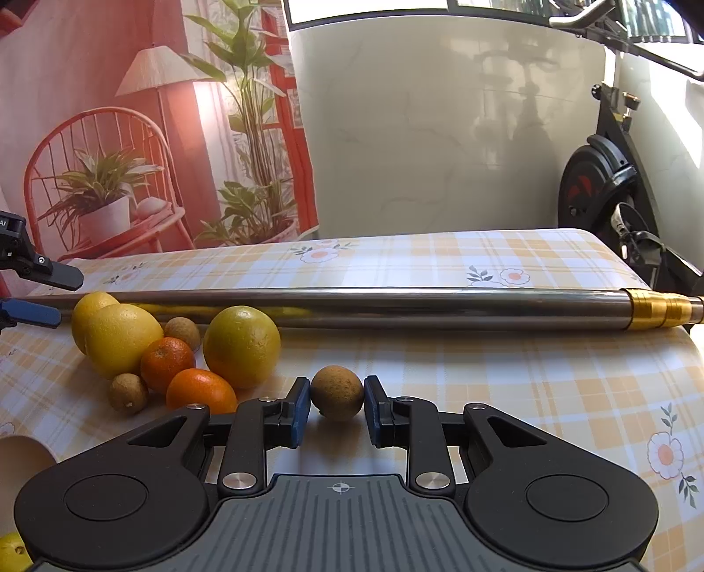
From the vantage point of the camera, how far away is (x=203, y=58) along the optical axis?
25.67 inches

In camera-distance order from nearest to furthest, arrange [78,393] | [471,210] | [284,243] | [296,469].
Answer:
[296,469] → [78,393] → [284,243] → [471,210]

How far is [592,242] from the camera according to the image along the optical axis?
285 mm

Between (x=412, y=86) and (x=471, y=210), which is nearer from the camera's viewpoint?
(x=412, y=86)

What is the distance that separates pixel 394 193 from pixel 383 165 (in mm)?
120

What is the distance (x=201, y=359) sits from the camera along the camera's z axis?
21.8 centimetres

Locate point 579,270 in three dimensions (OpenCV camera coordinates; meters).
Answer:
(0.222, -0.035, 0.242)

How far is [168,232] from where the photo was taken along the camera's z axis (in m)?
0.780

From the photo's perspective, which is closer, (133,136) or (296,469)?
(296,469)

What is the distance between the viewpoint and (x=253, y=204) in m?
0.961

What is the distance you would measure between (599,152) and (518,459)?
1050 millimetres

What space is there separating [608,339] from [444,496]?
19.9cm

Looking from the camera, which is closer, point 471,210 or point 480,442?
point 480,442

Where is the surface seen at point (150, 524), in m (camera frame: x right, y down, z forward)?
(-0.032, 0.037, 0.041)

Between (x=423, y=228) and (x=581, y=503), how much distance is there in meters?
1.320

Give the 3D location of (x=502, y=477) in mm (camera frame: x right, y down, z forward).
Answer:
(33, 34, 55)

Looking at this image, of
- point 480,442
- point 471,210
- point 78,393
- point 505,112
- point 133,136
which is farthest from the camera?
point 471,210

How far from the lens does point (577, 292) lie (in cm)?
17.3

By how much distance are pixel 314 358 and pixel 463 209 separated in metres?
1.197

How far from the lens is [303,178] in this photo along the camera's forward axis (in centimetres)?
107.3

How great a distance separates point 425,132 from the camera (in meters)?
1.059

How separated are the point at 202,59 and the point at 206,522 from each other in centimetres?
100.8

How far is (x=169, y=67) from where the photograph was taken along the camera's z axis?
0.593 metres
